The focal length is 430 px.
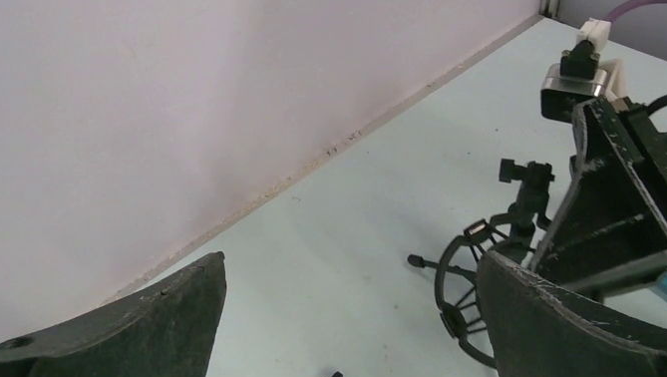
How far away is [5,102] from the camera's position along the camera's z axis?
406 mm

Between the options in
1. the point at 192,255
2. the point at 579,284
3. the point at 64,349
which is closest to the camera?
the point at 64,349

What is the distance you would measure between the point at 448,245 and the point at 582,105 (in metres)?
0.292

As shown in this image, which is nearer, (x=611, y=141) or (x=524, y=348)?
(x=524, y=348)

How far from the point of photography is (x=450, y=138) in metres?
0.631

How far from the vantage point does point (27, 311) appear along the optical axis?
53.2cm

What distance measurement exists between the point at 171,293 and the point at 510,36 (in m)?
0.813

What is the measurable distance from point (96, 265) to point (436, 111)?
0.527 m

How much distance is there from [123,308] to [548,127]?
2.071ft

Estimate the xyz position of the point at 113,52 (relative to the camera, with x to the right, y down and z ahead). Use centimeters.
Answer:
(-21.4, -13.2, 43.4)

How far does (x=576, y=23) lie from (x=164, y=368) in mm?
925

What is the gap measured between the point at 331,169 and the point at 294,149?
0.061m

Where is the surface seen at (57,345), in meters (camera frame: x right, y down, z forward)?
(-0.046, 0.026, 0.073)

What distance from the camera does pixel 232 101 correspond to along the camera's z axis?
0.539 metres

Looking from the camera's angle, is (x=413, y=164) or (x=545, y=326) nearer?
(x=545, y=326)

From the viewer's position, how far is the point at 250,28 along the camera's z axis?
50.2 centimetres

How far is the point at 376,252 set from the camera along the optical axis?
1.740ft

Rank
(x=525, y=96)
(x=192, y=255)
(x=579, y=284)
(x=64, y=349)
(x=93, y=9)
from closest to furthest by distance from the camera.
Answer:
(x=64, y=349), (x=579, y=284), (x=93, y=9), (x=192, y=255), (x=525, y=96)

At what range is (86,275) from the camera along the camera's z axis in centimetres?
55.1

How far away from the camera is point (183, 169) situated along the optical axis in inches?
21.66

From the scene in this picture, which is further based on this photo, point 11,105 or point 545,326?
point 11,105

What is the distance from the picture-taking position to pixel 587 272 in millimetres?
223

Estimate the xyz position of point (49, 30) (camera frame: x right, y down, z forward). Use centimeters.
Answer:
(-25.0, -13.9, 39.6)
